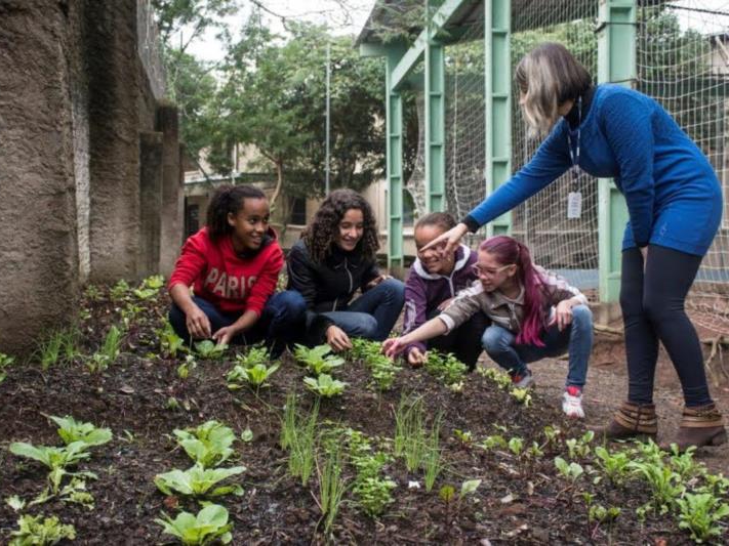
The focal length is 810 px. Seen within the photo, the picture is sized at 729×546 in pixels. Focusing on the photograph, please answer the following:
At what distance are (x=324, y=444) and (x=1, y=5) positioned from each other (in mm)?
2266

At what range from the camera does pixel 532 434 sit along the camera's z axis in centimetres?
316

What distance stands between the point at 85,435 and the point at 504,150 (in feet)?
19.7

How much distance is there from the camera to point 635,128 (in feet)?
10.9

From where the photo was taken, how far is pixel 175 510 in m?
2.02

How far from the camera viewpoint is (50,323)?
139 inches

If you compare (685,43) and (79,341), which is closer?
(79,341)

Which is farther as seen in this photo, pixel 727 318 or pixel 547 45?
pixel 727 318

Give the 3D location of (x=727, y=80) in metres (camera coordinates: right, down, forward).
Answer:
(2.96, -1.57, 6.69)

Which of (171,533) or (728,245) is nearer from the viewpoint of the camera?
(171,533)

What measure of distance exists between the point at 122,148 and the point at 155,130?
3047 millimetres

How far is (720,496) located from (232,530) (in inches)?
60.7

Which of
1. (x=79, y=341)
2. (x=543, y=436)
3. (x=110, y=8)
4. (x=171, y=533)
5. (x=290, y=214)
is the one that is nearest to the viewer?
(x=171, y=533)

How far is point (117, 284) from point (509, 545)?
4.51 metres

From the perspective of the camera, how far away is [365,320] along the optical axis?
443cm

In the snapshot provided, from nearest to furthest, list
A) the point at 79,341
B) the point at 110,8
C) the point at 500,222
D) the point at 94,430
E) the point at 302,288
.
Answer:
the point at 94,430 → the point at 79,341 → the point at 302,288 → the point at 110,8 → the point at 500,222

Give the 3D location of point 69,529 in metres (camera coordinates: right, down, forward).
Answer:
(-0.67, 0.58, 1.85)

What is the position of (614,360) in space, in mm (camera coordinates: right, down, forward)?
(1818, 634, 5951)

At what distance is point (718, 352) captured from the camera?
525 cm

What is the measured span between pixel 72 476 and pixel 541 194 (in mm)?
6690

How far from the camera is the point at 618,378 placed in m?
5.62

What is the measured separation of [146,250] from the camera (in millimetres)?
7162

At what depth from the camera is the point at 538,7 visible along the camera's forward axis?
327 inches
